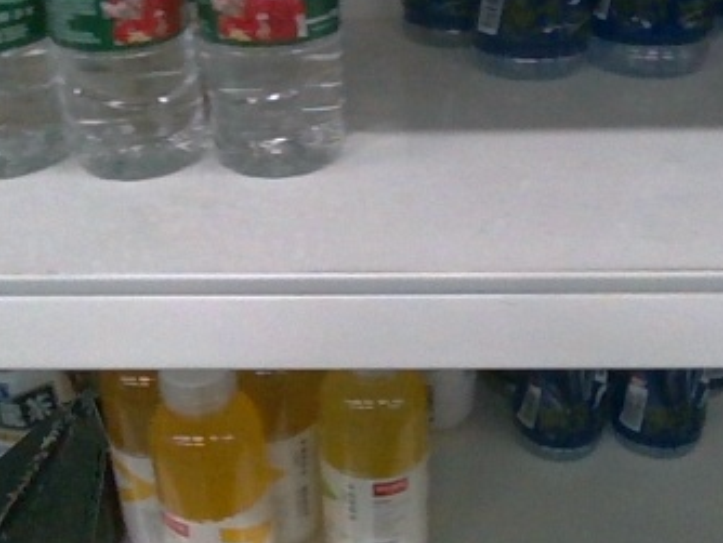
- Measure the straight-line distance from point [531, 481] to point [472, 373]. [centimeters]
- I'd say 9.1cm.
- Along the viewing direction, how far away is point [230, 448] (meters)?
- It's about 0.479m away.
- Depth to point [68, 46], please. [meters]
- The camera is 0.369m from point [68, 46].
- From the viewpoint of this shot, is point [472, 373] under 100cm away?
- yes
